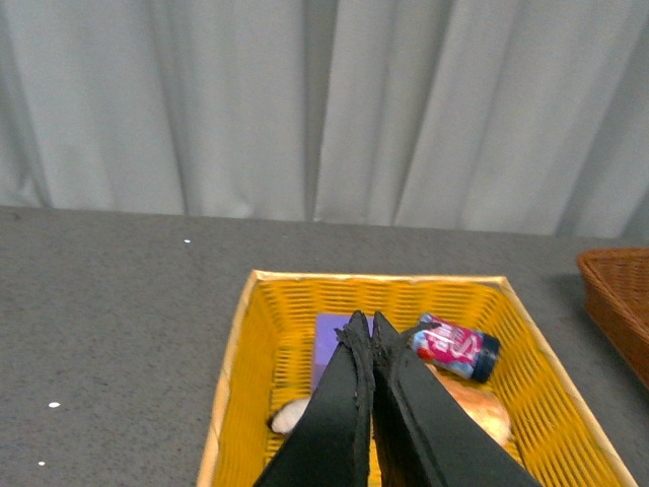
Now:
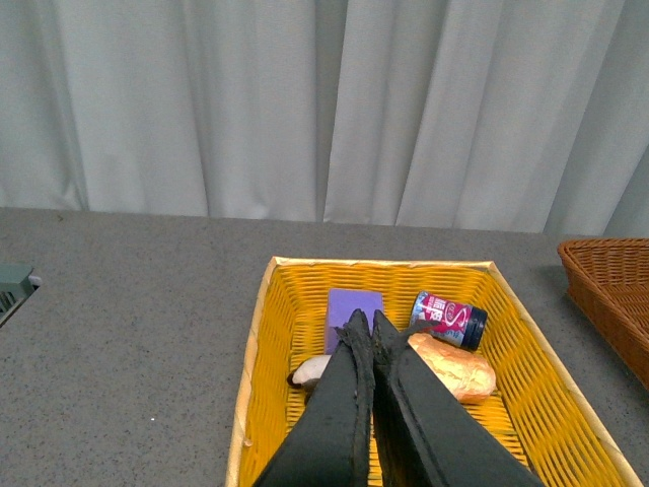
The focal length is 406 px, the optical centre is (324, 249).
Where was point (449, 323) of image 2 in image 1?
[456, 353]
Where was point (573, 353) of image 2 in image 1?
[594, 383]
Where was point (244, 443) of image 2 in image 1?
out of view
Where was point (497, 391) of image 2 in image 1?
[511, 436]
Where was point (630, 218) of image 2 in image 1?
out of view
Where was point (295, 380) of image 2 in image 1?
[275, 429]
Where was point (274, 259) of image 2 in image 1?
[254, 273]
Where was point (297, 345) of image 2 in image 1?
[280, 376]
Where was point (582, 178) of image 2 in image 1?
[601, 175]
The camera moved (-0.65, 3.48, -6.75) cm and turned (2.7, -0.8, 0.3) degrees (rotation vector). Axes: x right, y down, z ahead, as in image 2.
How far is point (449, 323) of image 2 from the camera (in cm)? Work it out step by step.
Same point in image 1: (456, 353)
Lens distortion: small
With the camera's turn undone = (456, 353) rotated by (-2.7, 0.8, -0.3) degrees = (465, 373)
Shift in y = 373 - 323 = 50 px
Pixels from centre = 373 - 249 = 124 px
Depth = (focal length * move down - pixels from centre * move ahead) / shift = (406 * 3.48 - 124 * (-6.75)) / 50 = (1412.88 - (-837)) / 50 = 2249.88 / 50 = 45.0 cm
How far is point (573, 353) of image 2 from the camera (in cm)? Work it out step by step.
Same point in image 1: (594, 383)
Lens distortion: small
With the camera's turn undone = (594, 383) rotated by (-2.7, 0.8, -0.3) degrees = (608, 404)
Shift in y = 404 - 353 = 51 px
Pixels from centre = 404 - 249 = 155 px
Depth = (focal length * move down - pixels from centre * move ahead) / shift = (406 * 3.48 - 155 * (-6.75)) / 51 = (1412.88 - (-1046.25)) / 51 = 2459.13 / 51 = 48.2 cm
